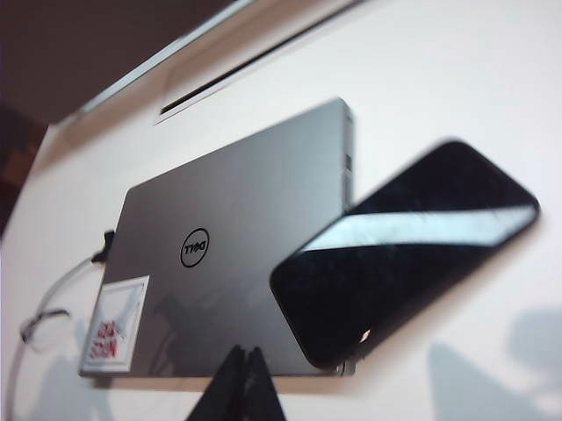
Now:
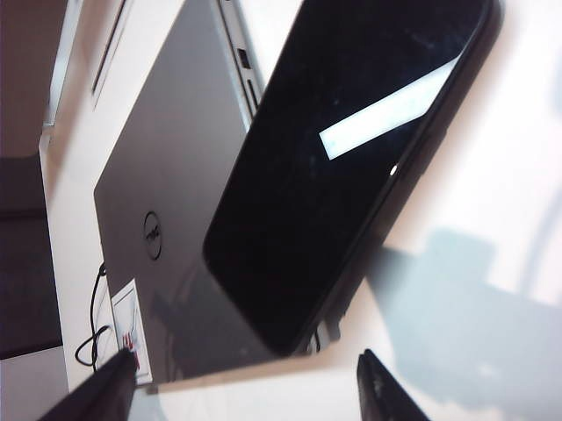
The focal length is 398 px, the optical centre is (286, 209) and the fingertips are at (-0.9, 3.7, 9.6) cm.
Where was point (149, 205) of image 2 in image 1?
[203, 223]
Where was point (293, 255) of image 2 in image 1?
[355, 301]
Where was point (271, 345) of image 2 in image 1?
[312, 357]
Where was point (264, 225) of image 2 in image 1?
[337, 275]
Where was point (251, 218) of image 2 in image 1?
[327, 267]
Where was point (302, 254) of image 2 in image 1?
[363, 302]
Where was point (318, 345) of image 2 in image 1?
[343, 370]
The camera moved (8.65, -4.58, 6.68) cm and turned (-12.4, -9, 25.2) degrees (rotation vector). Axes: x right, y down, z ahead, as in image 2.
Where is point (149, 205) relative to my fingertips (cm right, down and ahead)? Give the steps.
Match in image 1: (203, 223)
Lens distortion: small
Without the rotation = (203, 223) rotated by (12.4, 9, -25.2) degrees = (260, 160)
Disparity in x = 260 - 149 = 111 px
Pixels from centre = 260 - 286 = -26 px
Depth = (focal length × move right - pixels from centre × move ahead) / disparity = (398 × 8.65 - (-26) × 6.68) / 111 = (3442.7 - (-173.68)) / 111 = 3616.38 / 111 = 32.6 cm
Right of the camera = (x - centre x) × depth / focal length = (149 - 286) × 32.6 / 398 = -11.2 cm
Down from the camera = (y - centre y) × depth / focal length = (205 - 209) × 32.6 / 398 = -0.3 cm
Offset = (right, down, depth) - fingertips = (-11.2, -0.3, 32.6) - (-0.9, 3.7, 9.6) = (-10.3, -4.0, 23.0) cm
Is that point where the fingertips would close? no
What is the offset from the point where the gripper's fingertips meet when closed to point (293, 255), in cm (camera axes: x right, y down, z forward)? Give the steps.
Match in image 1: (355, 301)
Lens distortion: small
Without the rotation = (355, 301) rotated by (12.4, 9, -25.2) degrees = (433, 165)
Disparity in x = 433 - 293 = 140 px
Pixels from centre = 433 - 286 = 147 px
Depth = (focal length × move right - pixels from centre × move ahead) / disparity = (398 × 8.65 - 147 × 6.68) / 140 = (3442.7 - 981.96) / 140 = 2460.74 / 140 = 17.6 cm
Right of the camera = (x - centre x) × depth / focal length = (293 - 286) × 17.6 / 398 = 0.3 cm
Down from the camera = (y - centre y) × depth / focal length = (255 - 209) × 17.6 / 398 = 2.0 cm
Offset = (right, down, depth) - fingertips = (0.3, 2.0, 17.6) - (-0.9, 3.7, 9.6) = (1.2, -1.7, 8.0) cm
Is that point where the fingertips would close? no
